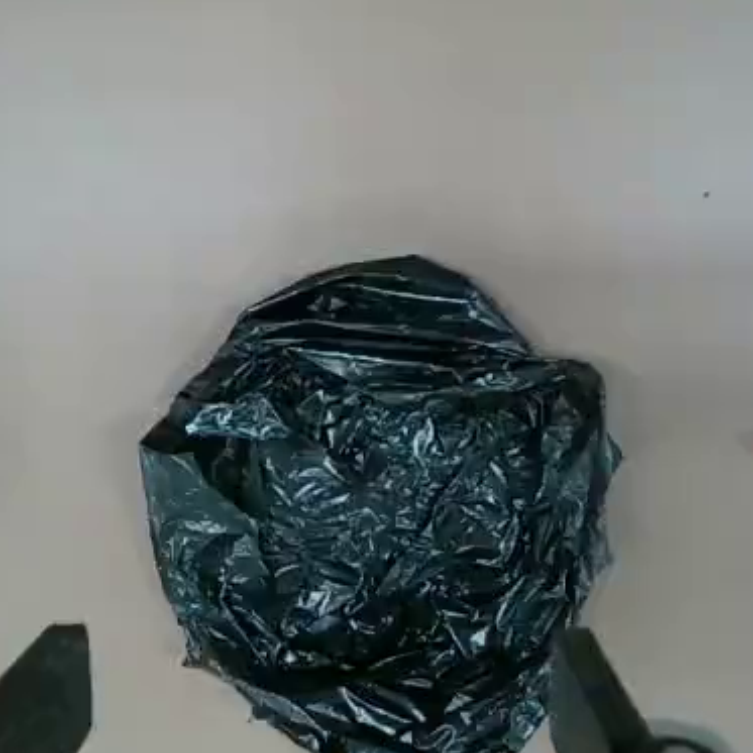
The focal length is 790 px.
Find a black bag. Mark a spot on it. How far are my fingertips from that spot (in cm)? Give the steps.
Where the fingertips would meet: pixel (325, 640), depth ≈ 15.6 cm
Black bag: pixel (374, 481), depth ≈ 57.0 cm
Ahead = object depth - fingertip depth = 57.0 - 15.6 = 41.4 cm
Right of the fingertips ≈ 1.4 cm
Down from the fingertips ≈ 1.8 cm
Total distance = sqrt(ahead^2 + right^2 + down^2) = sqrt(41.4^2 + 1.4^2 + 1.8^2) = 41.5 cm
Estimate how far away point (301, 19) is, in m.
0.523
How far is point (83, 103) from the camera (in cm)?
53.4
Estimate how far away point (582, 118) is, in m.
0.538
